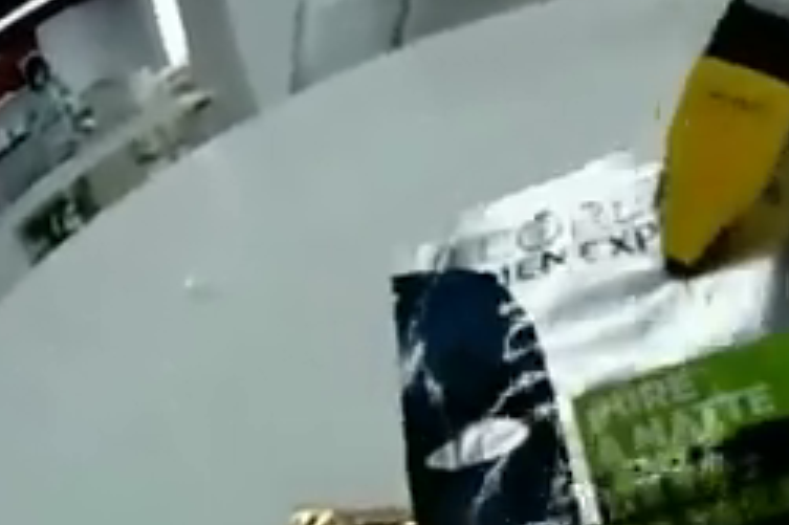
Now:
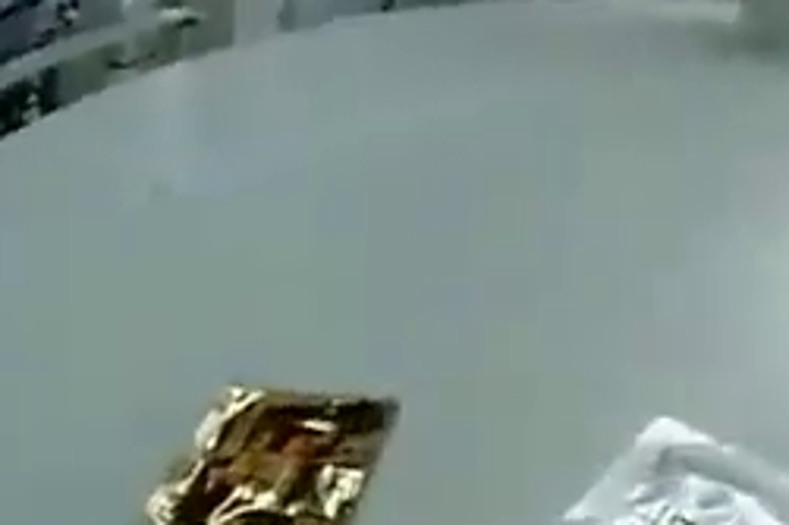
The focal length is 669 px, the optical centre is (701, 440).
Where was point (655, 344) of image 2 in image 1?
hidden
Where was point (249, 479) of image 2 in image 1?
out of view
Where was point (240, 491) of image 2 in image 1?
out of view
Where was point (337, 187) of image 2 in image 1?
[374, 251]
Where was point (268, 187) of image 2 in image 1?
[301, 266]
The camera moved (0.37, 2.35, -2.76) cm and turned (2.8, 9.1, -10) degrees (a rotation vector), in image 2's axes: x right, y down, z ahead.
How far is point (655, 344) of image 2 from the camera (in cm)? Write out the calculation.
In image 1: hidden, so can't triangulate
Depth by eye ~ 23.3 cm
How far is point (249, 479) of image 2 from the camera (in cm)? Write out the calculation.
In image 1: out of view, so can't triangulate
Depth by eye ~ 15.7 cm
